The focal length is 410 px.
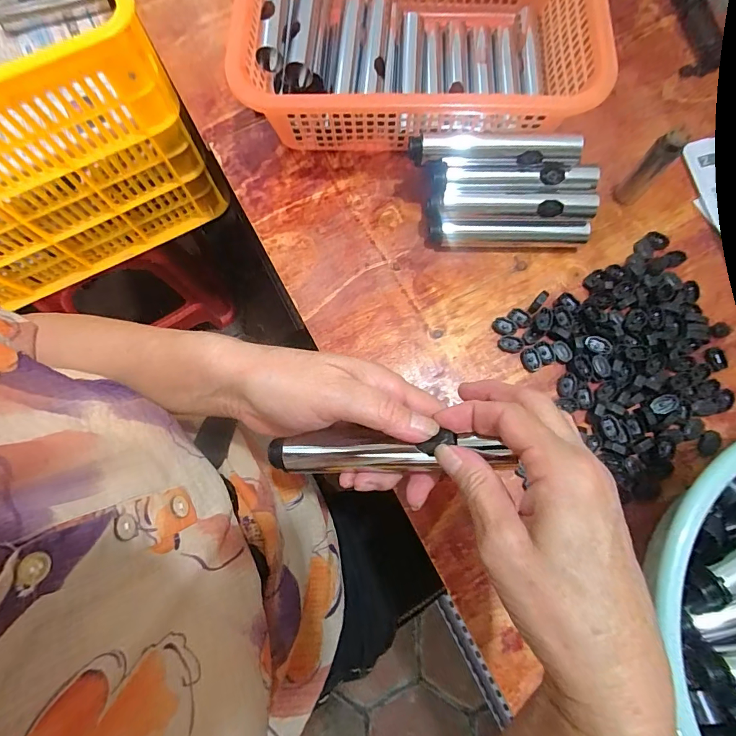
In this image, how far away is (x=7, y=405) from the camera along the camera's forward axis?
206 millimetres

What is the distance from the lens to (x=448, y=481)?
0.36 m

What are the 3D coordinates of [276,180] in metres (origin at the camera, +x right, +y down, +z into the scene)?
(-0.097, -0.199, 0.435)

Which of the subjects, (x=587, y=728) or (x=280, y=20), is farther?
(x=280, y=20)

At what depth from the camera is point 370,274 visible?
406 mm

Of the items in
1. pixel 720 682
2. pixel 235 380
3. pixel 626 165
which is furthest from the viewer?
pixel 626 165

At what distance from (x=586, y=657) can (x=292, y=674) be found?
288mm

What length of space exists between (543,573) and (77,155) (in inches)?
25.28

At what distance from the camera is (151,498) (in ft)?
0.74

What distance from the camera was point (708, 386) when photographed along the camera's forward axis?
367 millimetres

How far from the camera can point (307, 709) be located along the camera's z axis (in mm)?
343

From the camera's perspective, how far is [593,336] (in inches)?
14.73

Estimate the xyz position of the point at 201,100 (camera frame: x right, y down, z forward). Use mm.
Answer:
(-187, -301, 460)

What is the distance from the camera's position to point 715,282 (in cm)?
39.0

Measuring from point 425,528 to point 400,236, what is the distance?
0.912ft

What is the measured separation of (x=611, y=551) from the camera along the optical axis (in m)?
0.16

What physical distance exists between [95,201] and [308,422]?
56.3cm

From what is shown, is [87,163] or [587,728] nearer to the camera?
[587,728]

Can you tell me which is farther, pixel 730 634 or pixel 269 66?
pixel 269 66

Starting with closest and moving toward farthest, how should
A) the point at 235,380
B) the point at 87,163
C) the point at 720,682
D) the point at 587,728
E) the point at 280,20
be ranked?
the point at 587,728, the point at 235,380, the point at 720,682, the point at 280,20, the point at 87,163

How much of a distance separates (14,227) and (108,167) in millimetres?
145

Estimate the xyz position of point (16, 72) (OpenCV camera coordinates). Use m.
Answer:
(-0.333, -0.280, 0.389)

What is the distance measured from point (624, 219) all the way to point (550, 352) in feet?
0.55
